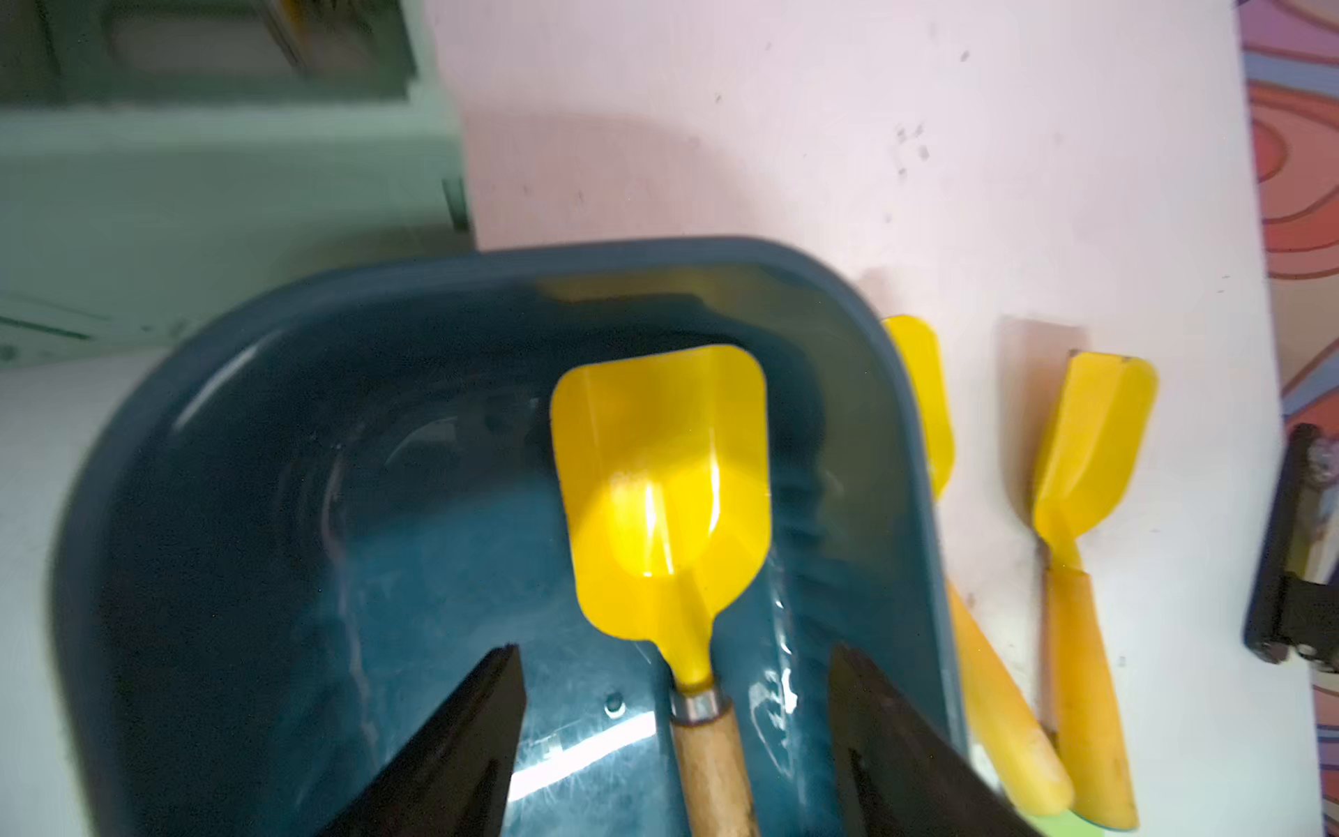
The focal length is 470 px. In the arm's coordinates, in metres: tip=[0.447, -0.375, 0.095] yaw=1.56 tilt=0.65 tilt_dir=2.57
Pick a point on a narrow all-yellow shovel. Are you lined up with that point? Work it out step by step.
Narrow all-yellow shovel: at (662, 420)
Going straight down, the gripper lands at: (611, 602)
Gap right in the image: about 0.014 m
Gap up in the image: about 0.051 m
Image right, in the arm's axes = (cos(yaw), sin(yaw)) = (cos(1.56), sin(1.56)) = (0.011, 1.000)
Image up, in the arm's axes = (-sin(yaw), cos(yaw)) = (-1.000, 0.011)
Move = gap right * image right + gap up * image up = 0.014 * (0.011, 1.000) + 0.051 * (-1.000, 0.011) = (-0.051, 0.015) m
Target = tip + move = (0.447, -0.375) + (-0.051, 0.015) = (0.396, -0.360) m
Distance to move = sqrt((-0.051)^2 + 0.015^2) = 0.053 m
Lined up (within 0.02 m)? 0.053 >= 0.02, so no
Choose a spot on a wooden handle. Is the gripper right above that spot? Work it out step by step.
Wooden handle: at (718, 794)
Going straight down, the gripper lands at: (611, 602)
Gap right in the image: about 0.033 m
Gap up in the image: about -0.056 m
Image right, in the arm's axes = (cos(yaw), sin(yaw)) = (cos(1.56), sin(1.56)) = (0.011, 1.000)
Image up, in the arm's axes = (-sin(yaw), cos(yaw)) = (-1.000, 0.011)
Move = gap right * image right + gap up * image up = 0.033 * (0.011, 1.000) + (-0.056) * (-1.000, 0.011) = (0.056, 0.032) m
Target = tip + move = (0.447, -0.375) + (0.056, 0.032) = (0.503, -0.343) m
Distance to move = sqrt(0.056^2 + 0.032^2) = 0.064 m
Lined up (within 0.02 m)? 0.064 >= 0.02, so no
